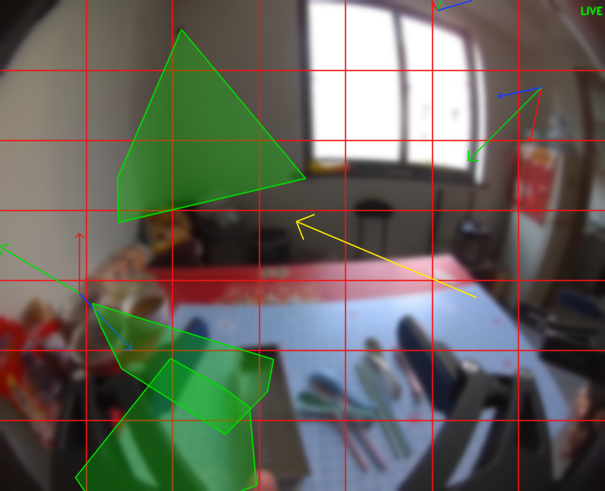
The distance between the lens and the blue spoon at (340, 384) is 38.3 cm.
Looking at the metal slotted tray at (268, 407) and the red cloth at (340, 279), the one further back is the red cloth.
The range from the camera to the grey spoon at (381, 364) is 41.1 cm.
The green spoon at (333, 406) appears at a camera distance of 34.6 cm.
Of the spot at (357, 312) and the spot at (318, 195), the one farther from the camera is the spot at (318, 195).
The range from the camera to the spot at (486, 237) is 113.1 cm.
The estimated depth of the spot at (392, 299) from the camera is 61.6 cm.
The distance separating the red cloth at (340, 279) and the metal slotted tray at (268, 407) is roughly 45.4 cm.
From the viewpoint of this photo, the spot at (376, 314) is 56.8 cm away.
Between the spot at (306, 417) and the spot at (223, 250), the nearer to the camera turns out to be the spot at (306, 417).
